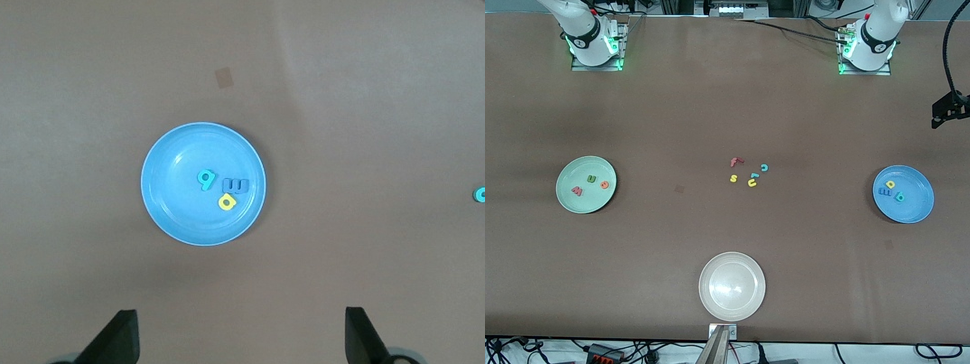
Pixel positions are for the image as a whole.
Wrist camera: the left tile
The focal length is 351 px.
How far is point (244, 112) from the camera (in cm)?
56.1
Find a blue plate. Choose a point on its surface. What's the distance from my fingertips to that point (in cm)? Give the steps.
Where the fingertips would meet: at (244, 314), depth ≈ 16.4 cm
Blue plate: at (176, 212), depth ≈ 57.6 cm
Forward = object depth − fingertip depth = 57.6 − 16.4 = 41.2 cm
Right of the fingertips ≈ -13.6 cm
Down from the fingertips ≈ -1.4 cm
Straight-line distance = √(forward² + right² + down²) = √(41.2² + (-13.6)² + (-1.4)²) = 43.4 cm
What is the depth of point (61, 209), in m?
0.583
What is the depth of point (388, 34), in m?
0.545
